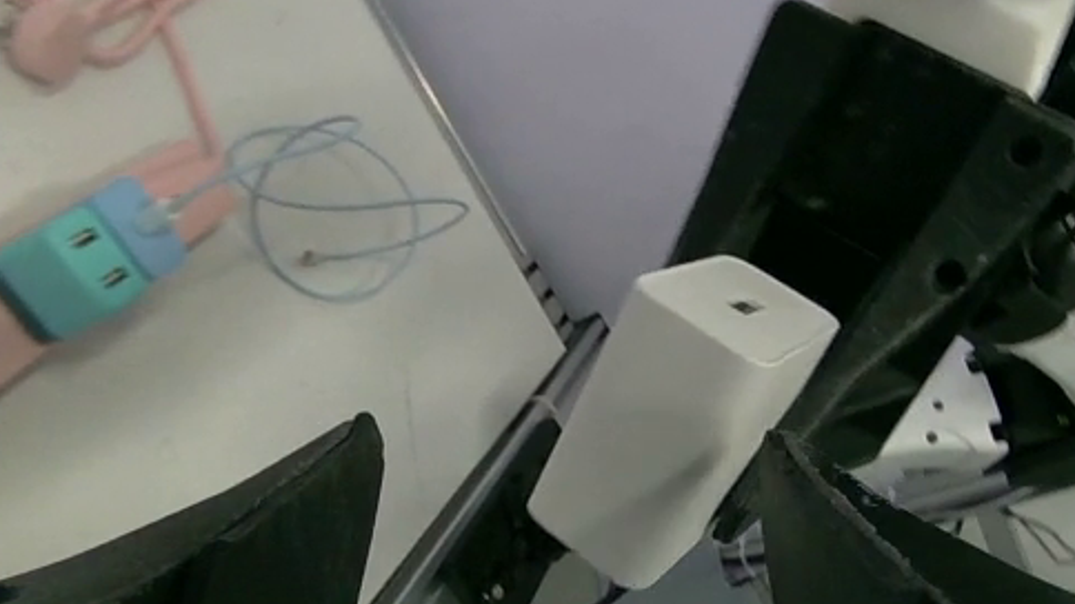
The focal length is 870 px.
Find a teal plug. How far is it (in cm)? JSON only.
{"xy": [65, 278], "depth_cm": 32.5}
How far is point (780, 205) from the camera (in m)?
0.240
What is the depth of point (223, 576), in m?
0.088
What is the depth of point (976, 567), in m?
0.087
